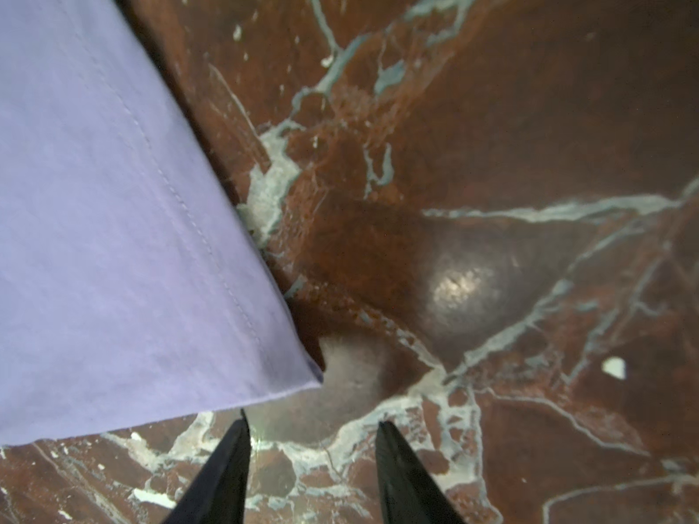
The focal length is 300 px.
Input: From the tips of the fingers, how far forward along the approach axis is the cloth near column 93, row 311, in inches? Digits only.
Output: 1.3
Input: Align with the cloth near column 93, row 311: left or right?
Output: left
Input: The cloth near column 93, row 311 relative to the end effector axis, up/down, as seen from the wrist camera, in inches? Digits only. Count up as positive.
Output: 0.8
